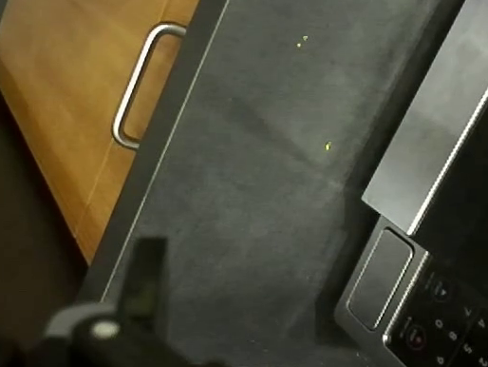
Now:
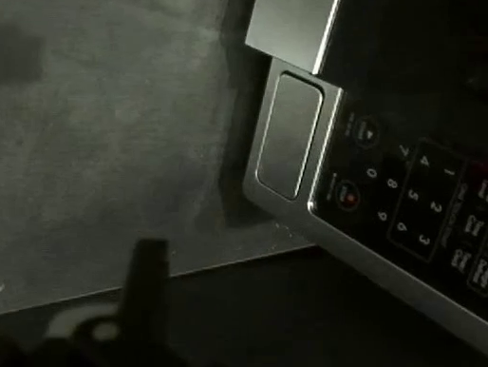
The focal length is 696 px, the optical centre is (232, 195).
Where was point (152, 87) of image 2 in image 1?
[283, 215]
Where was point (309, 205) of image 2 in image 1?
[384, 338]
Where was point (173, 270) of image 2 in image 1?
[261, 365]
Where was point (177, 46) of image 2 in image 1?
[309, 189]
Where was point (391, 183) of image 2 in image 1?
[452, 335]
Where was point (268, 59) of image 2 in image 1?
[376, 215]
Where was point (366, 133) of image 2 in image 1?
[441, 291]
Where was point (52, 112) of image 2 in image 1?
[206, 216]
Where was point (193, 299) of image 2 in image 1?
out of view
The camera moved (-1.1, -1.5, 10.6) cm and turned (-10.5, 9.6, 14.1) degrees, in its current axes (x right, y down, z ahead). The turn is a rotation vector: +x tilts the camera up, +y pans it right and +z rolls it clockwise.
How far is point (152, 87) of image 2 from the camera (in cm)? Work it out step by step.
In image 1: (283, 215)
Lens distortion: small
Without the rotation = (283, 215) rotated by (10.5, -9.6, -14.1) degrees = (154, 89)
Disparity in x = 154 - 152 = 2 px, too small to triangulate
Depth by eye ~ 38.1 cm
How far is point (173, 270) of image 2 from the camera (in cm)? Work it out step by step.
In image 1: (261, 365)
Lens distortion: small
Without the rotation = (261, 365) rotated by (10.5, -9.6, -14.1) degrees = (170, 238)
Disparity in y = 238 - 270 = -32 px
Pixels from centre = 238 - 195 = 43 px
Depth = (focal length * move down - pixels from centre * move ahead) / disparity = (696 * (-1.5) - 43 * 10.6) / (-32) = (-1044 - 455.8) / (-32) = -1499.8 / (-32) = 46.9 cm
